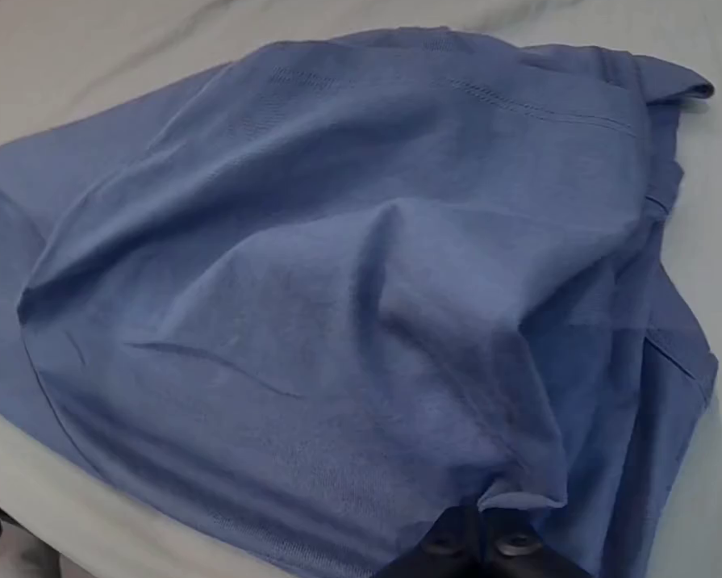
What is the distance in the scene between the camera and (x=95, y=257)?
0.18 metres

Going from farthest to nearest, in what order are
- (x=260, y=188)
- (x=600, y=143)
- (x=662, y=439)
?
(x=260, y=188) > (x=600, y=143) > (x=662, y=439)

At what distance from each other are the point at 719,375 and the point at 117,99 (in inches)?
13.18

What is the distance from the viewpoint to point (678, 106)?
14.0 cm

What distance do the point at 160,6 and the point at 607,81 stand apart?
323mm

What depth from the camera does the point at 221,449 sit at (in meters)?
0.14

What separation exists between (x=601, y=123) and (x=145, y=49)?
289 millimetres

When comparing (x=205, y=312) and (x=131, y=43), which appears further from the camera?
(x=131, y=43)

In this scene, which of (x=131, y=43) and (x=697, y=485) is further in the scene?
(x=131, y=43)

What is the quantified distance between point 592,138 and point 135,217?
17.4 centimetres

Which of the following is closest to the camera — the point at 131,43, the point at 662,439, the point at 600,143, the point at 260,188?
the point at 662,439

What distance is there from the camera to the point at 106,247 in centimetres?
17.5

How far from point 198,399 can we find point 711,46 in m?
0.25

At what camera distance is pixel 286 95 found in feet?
0.56

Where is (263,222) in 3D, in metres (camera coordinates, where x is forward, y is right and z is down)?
(0.167, -0.036, -0.024)

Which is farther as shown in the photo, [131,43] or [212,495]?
[131,43]

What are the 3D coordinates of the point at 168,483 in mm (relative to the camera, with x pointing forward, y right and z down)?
(146, -71, 65)

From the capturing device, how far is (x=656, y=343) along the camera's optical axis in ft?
0.38

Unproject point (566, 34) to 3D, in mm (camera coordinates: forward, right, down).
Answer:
(166, 82, -114)

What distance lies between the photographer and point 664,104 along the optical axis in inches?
5.56

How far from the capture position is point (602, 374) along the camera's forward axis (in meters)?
0.11

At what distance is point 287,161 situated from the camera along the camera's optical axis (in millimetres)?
162

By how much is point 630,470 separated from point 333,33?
224 millimetres
